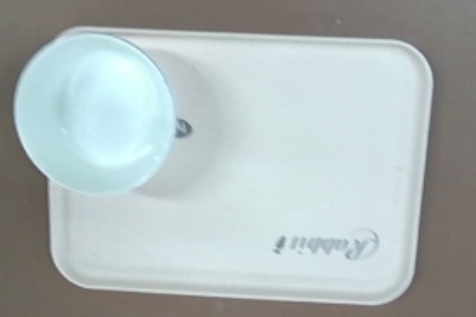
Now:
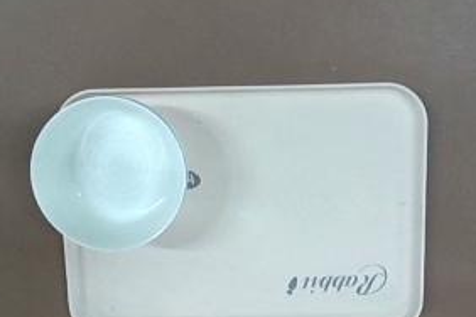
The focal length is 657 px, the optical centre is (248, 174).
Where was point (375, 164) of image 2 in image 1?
[374, 125]
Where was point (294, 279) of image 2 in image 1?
[283, 238]
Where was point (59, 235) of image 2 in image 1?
[44, 176]
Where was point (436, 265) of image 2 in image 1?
[430, 235]
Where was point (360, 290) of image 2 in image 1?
[350, 255]
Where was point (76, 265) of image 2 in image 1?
[61, 209]
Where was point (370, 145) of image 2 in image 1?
[371, 105]
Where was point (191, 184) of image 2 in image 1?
[182, 133]
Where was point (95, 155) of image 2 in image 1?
[84, 96]
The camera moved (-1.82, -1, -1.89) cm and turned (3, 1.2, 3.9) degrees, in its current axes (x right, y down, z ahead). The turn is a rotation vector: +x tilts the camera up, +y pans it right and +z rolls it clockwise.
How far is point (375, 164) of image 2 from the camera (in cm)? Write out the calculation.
Same point in image 1: (374, 125)
Lens distortion: small
Corrected for the turn = (374, 125) rotated by (-3, -1.2, -3.9) degrees = (357, 152)
Shift in x = 357 - 375 = -18 px
Pixels from centre = 357 - 248 = 109 px
Depth = (focal length · move right - pixels from centre · move ahead) / shift = (657 · (-1.82) - 109 · (-1.89)) / (-18) = (-1195.74 - (-206.01)) / (-18) = -989.73 / (-18) = 55.0 cm
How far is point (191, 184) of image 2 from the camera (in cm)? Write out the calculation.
Same point in image 1: (182, 133)
Lens distortion: small
Corrected for the turn = (182, 133) rotated by (-3, -1.2, -3.9) degrees = (167, 172)
Shift in x = 167 - 191 = -24 px
Pixels from centre = 167 - 248 = -81 px
Depth = (focal length · move right - pixels from centre · move ahead) / shift = (657 · (-1.82) - (-81) · (-1.89)) / (-24) = (-1195.74 - 153.09) / (-24) = -1348.83 / (-24) = 56.2 cm
